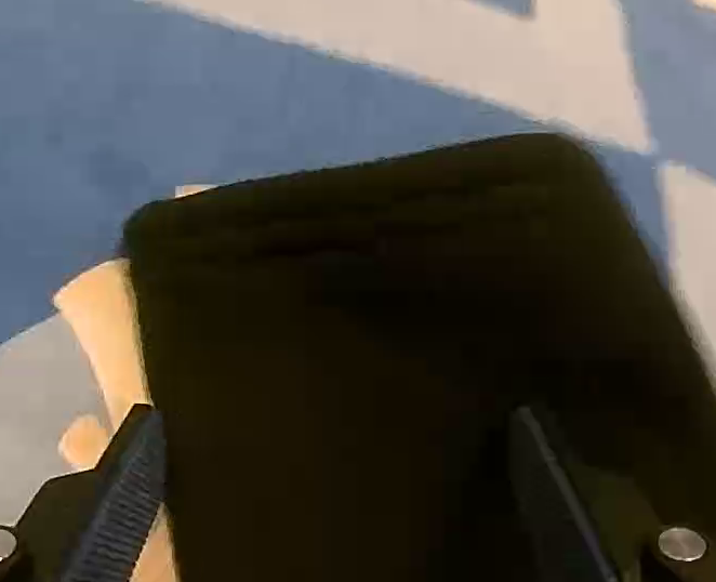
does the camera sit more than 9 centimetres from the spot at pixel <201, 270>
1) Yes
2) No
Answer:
1) Yes
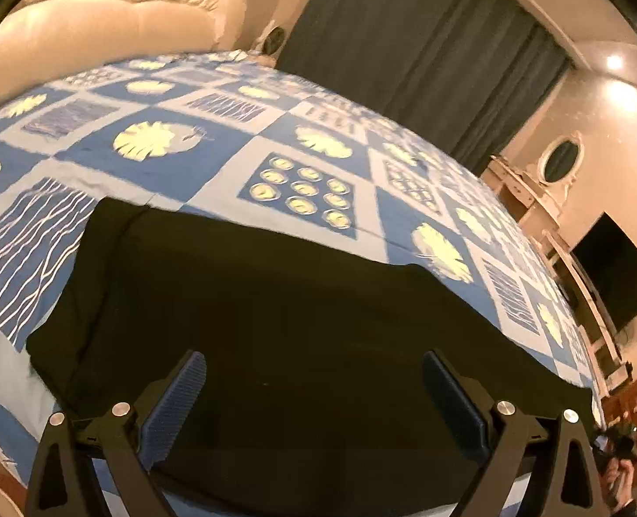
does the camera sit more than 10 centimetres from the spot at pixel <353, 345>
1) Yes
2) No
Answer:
1) Yes
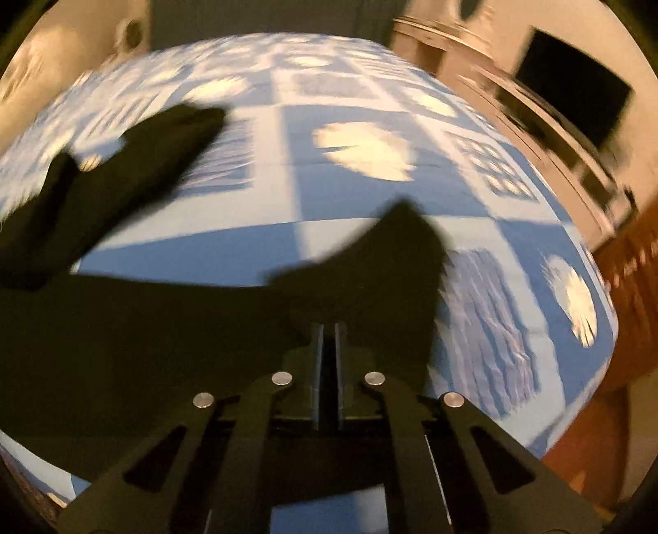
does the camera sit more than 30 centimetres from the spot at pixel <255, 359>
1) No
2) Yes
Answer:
1) No
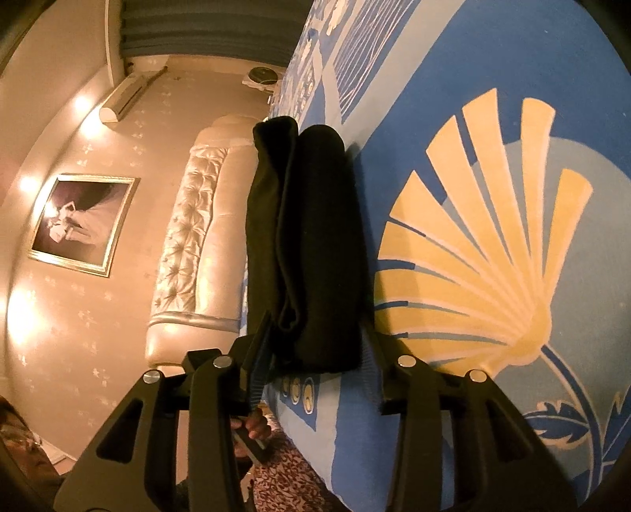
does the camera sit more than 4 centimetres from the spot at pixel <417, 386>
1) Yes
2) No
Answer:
1) Yes
